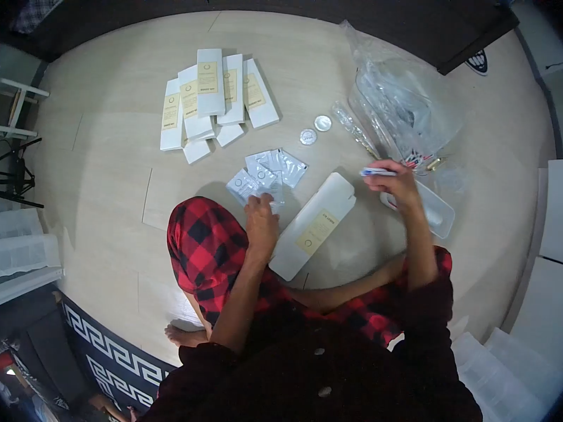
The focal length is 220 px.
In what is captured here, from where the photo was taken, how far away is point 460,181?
17.05 inches

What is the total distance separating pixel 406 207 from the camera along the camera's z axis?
320 mm

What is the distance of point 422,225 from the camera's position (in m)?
0.295

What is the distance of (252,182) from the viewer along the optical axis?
480mm

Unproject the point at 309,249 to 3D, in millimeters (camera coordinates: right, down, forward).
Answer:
(60, 83, 463)

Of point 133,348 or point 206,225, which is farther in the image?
point 133,348

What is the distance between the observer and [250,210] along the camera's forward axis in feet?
1.403

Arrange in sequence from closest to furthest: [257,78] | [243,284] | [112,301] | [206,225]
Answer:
1. [243,284]
2. [206,225]
3. [257,78]
4. [112,301]

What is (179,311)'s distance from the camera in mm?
513

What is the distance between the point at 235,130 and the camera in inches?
18.17

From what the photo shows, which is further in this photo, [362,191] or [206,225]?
[362,191]

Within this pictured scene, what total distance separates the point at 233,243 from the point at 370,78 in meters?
0.446

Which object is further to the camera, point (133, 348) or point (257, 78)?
point (133, 348)

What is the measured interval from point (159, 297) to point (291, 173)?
0.492 m

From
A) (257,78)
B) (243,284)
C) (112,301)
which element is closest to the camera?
(243,284)

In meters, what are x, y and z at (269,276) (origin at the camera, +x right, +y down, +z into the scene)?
(-0.027, 0.147, 0.467)

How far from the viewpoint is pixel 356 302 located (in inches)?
16.11

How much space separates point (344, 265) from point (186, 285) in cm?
35.9

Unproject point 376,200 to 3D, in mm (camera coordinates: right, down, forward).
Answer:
(232, -27, 492)

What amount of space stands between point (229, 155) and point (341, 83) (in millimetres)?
334

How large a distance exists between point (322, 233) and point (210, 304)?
276mm

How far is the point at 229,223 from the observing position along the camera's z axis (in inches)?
17.50

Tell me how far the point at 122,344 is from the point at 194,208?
67.0 cm
